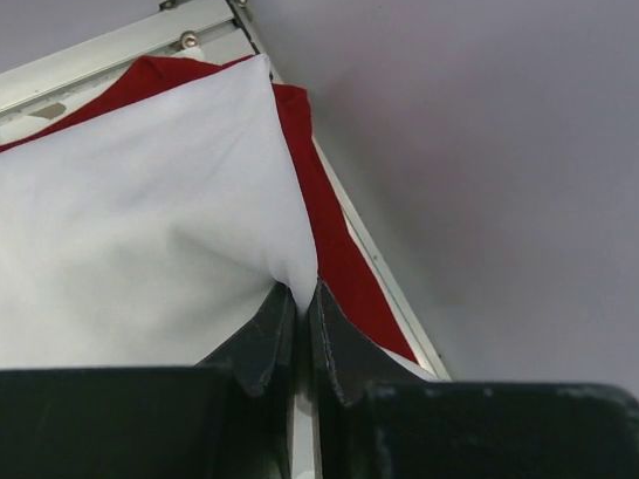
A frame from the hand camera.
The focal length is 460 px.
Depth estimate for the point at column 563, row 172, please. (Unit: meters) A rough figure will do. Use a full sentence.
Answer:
Measured from the camera, the point at column 563, row 172 is 0.16 meters away.
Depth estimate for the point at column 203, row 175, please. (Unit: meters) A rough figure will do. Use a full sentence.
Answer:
Measured from the camera, the point at column 203, row 175 is 0.18 meters away.
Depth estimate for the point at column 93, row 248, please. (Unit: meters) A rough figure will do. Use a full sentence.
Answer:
Measured from the camera, the point at column 93, row 248 is 0.19 meters away.
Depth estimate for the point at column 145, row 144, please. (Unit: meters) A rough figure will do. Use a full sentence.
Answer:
Measured from the camera, the point at column 145, row 144 is 0.19 meters away.
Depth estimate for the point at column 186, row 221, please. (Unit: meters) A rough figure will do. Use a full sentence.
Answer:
Measured from the camera, the point at column 186, row 221 is 0.18 meters away.
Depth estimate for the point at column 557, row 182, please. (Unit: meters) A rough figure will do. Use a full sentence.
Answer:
Measured from the camera, the point at column 557, row 182 is 0.16 meters away.
